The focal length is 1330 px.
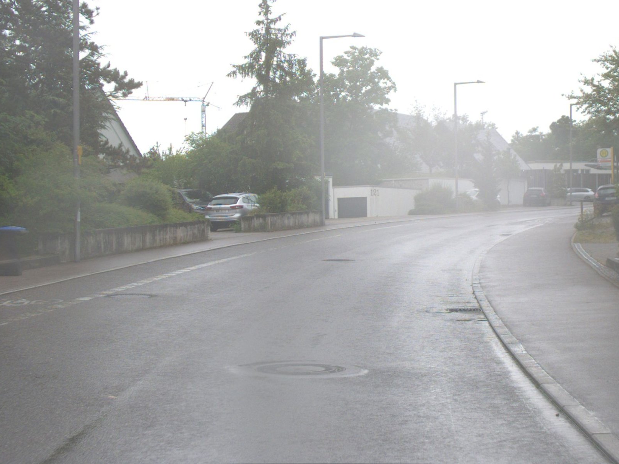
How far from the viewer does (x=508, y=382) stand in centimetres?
1198

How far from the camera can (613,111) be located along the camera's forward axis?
23.7m

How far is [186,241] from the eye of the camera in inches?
1530

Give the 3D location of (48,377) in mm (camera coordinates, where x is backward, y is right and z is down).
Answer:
(-11846, -2329, 1288)

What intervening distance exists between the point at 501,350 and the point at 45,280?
1210 cm

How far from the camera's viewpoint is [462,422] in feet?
32.0

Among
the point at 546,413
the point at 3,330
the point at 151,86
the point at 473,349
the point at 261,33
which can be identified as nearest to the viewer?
the point at 546,413

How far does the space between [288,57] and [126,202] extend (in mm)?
24830

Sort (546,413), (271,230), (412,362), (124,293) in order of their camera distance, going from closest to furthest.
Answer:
(546,413) → (412,362) → (124,293) → (271,230)

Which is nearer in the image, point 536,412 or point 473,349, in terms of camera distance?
point 536,412

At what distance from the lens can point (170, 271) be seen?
28.4 meters

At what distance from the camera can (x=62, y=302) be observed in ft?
66.7

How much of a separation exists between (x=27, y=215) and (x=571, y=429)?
2140cm

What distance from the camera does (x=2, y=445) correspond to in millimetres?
8634

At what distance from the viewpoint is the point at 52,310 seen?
18.8 metres

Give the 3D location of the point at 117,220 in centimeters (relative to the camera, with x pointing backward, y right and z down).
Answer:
(-3386, -491, -30)

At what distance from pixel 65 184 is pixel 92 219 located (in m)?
1.03

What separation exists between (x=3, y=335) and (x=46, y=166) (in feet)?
49.3

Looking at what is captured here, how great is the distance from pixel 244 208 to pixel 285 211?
5.97 ft

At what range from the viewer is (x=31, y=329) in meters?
16.2

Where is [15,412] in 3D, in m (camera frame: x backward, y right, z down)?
(-9.81, -2.17, 1.33)

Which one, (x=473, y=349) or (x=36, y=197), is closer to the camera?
(x=473, y=349)

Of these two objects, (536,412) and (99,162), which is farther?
(99,162)
